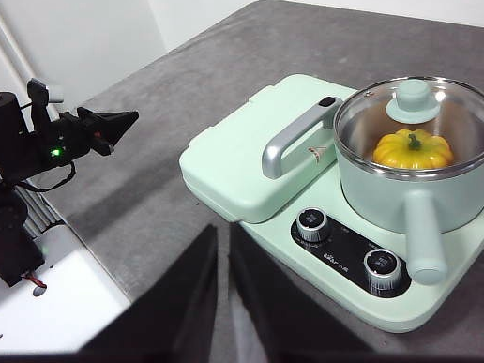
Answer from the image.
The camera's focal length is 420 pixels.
> In the horizontal range covered by the lid located at column 448, row 109 and the knob located at column 312, row 222, is the knob located at column 312, row 222 at the right or left end?
Left
> In image pixels, stepping by dx = x of the knob located at column 312, row 222 minus x of the lid located at column 448, row 109 moves you which way, left or right?
Left
> Would the right arm have the shorter reach to the yellow pumpkin located at column 404, row 149, if arms stood at the photo's left and right edges?
Yes
